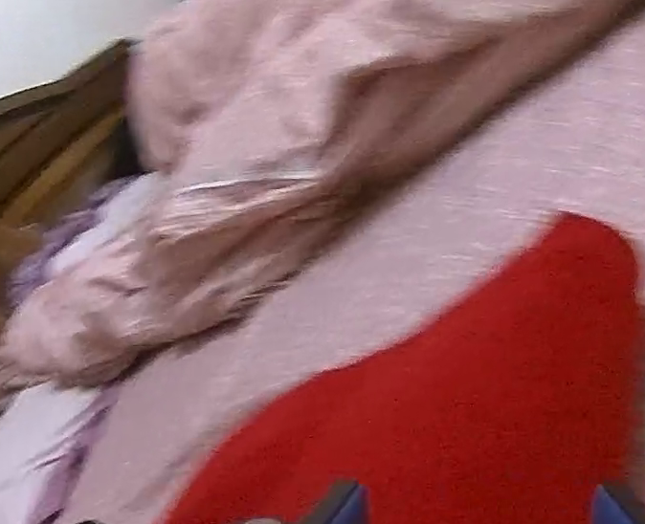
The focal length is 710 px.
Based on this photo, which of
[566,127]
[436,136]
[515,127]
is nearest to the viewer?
[566,127]

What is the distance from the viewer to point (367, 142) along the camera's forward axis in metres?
0.686

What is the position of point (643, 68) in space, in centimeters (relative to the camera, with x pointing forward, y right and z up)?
(50.4, 24.5, 15.8)

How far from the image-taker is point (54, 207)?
1.682 meters

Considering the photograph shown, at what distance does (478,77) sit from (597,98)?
5.60 inches

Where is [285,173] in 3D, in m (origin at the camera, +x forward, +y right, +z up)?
(0.742, -0.040, 0.092)

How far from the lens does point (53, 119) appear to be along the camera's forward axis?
187.2 centimetres

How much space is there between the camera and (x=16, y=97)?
71.04 inches

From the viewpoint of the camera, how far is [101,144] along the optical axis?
6.122 feet

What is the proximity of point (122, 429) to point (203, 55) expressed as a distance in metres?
0.730

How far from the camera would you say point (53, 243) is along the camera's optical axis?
1.554 metres

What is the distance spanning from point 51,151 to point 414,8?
56.82 inches

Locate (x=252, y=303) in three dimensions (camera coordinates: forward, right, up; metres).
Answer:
(0.779, -0.078, -0.044)

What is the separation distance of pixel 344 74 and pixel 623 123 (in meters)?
0.279

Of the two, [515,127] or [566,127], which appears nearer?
[566,127]

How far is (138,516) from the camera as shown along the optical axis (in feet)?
1.966

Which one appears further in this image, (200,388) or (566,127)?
(200,388)

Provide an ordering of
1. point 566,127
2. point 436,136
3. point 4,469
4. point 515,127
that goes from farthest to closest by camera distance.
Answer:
point 4,469, point 436,136, point 515,127, point 566,127

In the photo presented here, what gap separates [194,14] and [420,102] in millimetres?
810

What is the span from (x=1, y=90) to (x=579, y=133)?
5.851 feet

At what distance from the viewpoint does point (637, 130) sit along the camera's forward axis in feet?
1.455

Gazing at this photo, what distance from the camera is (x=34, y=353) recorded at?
3.732 ft

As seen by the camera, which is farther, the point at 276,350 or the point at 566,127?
the point at 276,350
